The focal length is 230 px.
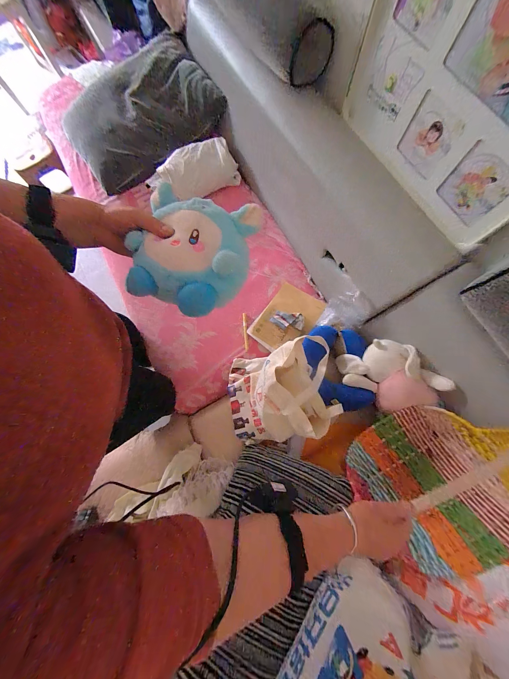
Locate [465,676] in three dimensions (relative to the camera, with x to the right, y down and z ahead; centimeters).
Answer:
(35.8, 56.9, 39.7)

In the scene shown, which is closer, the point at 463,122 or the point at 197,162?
the point at 463,122

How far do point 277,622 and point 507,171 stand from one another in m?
1.043

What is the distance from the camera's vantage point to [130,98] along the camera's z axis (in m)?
0.931

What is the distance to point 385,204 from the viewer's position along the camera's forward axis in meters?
0.757

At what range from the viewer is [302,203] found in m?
1.119

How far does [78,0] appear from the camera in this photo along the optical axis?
120.9 centimetres

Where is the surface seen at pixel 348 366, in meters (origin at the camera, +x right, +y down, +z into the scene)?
(0.290, 0.083, 0.723)

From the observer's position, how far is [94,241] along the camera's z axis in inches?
14.33

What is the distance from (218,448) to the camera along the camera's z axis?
77.6cm

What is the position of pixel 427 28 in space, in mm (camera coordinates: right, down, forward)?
(348, -625, 471)

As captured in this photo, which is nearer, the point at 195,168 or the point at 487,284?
the point at 487,284

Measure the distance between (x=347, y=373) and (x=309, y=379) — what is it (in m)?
0.127

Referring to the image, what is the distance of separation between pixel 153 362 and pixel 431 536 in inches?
36.13

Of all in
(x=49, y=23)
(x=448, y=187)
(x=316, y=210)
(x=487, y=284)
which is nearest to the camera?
(x=487, y=284)

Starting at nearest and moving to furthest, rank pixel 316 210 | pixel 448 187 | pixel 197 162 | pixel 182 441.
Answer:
pixel 448 187 < pixel 182 441 < pixel 197 162 < pixel 316 210

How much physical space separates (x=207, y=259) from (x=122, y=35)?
1.611 meters

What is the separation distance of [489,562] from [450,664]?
0.623 ft

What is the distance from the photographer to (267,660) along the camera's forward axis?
1.546ft

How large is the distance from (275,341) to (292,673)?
2.400 ft

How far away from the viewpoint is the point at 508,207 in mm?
485

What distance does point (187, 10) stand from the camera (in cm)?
88.2

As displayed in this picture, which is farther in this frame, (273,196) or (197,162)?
(273,196)
